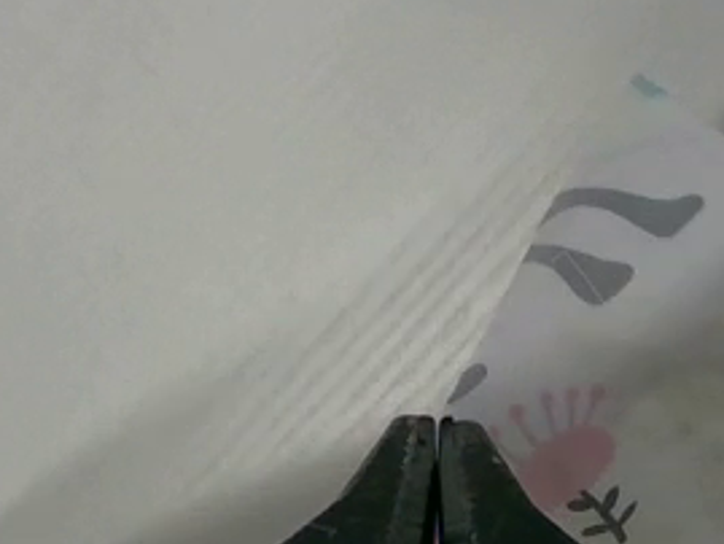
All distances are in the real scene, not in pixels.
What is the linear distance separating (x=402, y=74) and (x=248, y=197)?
0.051 metres

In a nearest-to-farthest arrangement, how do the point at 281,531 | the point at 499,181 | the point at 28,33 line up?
1. the point at 499,181
2. the point at 281,531
3. the point at 28,33

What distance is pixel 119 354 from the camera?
0.290 m

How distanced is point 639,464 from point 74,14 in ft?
0.624

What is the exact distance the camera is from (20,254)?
0.301 m

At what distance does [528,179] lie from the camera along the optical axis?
25.0 centimetres

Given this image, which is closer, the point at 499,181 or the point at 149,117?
the point at 499,181

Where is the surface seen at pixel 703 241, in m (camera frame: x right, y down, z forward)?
(0.072, -0.006, 0.219)

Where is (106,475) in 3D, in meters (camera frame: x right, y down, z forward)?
(-0.069, 0.055, 0.292)

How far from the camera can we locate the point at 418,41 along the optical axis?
259 mm

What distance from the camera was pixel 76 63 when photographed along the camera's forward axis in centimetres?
29.4

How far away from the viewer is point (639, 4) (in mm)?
240

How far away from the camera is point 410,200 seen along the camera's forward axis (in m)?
0.261

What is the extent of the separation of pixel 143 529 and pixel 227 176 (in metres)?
0.097

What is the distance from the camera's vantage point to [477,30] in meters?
0.253

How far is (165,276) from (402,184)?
0.070 meters

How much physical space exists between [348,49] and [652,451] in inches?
4.79

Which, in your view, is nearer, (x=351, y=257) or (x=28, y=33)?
(x=351, y=257)

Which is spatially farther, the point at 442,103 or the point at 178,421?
the point at 178,421

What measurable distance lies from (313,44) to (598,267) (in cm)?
9.5

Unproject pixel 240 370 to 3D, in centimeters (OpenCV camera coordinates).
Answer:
(-3.1, 2.6, 27.8)

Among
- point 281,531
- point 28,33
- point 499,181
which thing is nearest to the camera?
point 499,181

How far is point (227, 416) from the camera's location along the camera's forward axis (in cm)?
27.9
